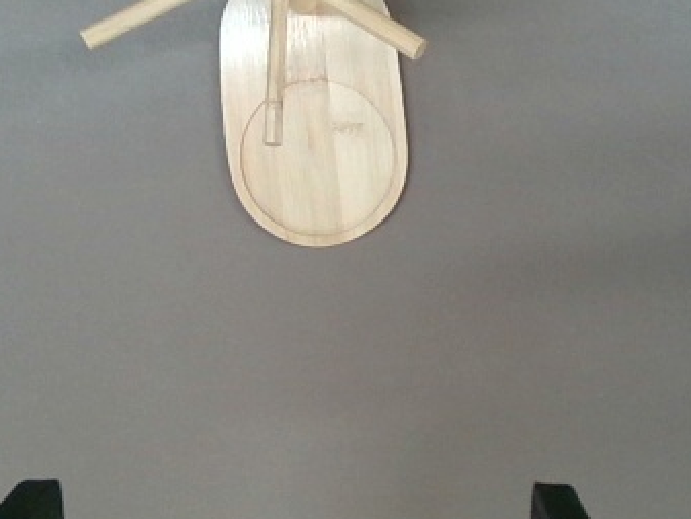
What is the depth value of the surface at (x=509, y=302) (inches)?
25.2
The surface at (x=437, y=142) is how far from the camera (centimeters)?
61.1
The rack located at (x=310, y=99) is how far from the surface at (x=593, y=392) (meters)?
0.330
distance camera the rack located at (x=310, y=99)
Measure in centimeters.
59.6
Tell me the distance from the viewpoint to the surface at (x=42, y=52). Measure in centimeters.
60.1
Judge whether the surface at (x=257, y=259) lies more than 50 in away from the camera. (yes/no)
No
